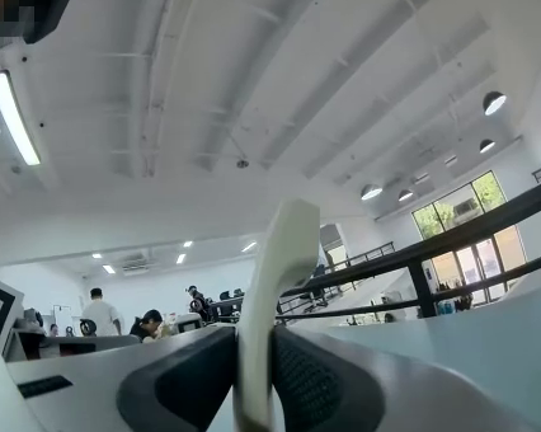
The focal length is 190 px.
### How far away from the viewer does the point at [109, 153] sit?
256.6cm

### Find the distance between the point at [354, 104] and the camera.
345.1cm

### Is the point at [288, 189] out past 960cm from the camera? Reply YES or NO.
NO

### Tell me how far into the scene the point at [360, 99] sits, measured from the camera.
335.6cm

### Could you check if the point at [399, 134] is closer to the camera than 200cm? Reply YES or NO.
NO

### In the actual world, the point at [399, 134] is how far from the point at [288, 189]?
320.4cm

